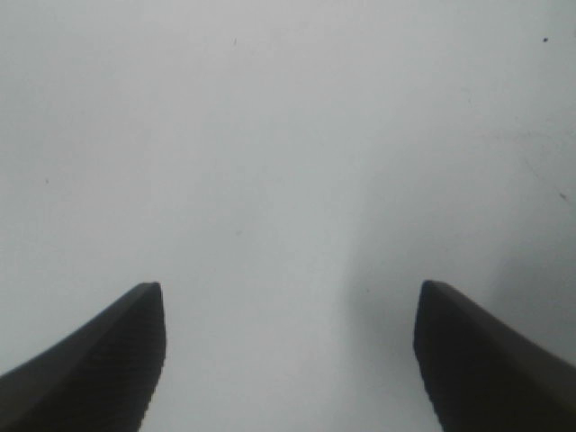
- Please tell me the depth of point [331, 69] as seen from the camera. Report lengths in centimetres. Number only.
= 25.0
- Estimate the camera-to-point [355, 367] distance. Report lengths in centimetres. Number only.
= 21.3
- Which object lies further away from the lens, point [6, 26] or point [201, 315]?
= point [6, 26]
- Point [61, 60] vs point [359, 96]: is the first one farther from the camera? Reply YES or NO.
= YES.
